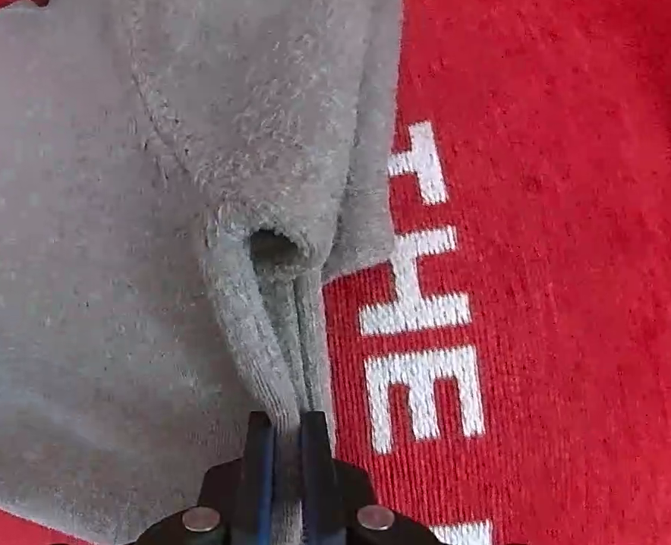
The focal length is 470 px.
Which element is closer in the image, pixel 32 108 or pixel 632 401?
pixel 632 401

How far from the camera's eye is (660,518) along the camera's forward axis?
0.108 meters

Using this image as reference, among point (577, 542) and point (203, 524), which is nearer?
point (203, 524)

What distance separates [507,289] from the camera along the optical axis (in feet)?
0.452

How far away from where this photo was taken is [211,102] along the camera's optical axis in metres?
0.150

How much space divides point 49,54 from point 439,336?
0.221 meters

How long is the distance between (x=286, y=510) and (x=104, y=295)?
0.100m

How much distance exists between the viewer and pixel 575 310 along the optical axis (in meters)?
0.131

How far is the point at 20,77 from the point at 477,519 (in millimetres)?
276

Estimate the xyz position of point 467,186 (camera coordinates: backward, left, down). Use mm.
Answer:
(-147, -43, -28)

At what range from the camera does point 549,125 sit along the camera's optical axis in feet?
0.477

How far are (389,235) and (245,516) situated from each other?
0.097 m

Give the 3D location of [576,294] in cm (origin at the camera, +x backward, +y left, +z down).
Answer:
(-13.2, -7.5, 0.6)

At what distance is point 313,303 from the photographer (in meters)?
0.120

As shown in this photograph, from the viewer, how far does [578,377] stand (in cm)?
12.6

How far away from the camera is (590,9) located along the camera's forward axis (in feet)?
0.495

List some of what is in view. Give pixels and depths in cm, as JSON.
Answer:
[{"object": "grey garment", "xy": [114, 219], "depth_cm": 16.0}]

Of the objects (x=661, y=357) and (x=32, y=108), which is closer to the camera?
(x=661, y=357)
